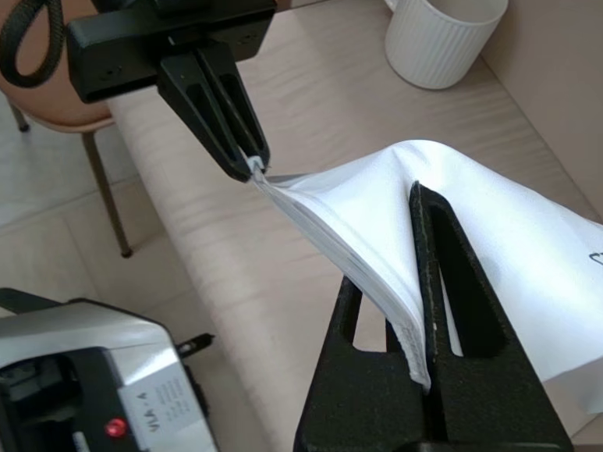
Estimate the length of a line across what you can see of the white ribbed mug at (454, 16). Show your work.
True size ≈ 10.7 cm
Edge pixels: (389, 23), (505, 12)
Size in pixels = sqrt((505 - 389)^2 + (23 - 12)^2) = 117 px
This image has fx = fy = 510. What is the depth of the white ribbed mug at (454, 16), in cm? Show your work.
Depth = focal length * true size / size in pixels = 510 * 10.7 / 117 = 46.6 cm
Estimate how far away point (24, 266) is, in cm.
117.4
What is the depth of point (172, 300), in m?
1.181
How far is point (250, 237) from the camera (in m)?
0.410
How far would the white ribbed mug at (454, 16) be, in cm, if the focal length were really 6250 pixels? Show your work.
Depth = focal length * true size / size in pixels = 6250 * 10.7 / 117 = 571.6 cm
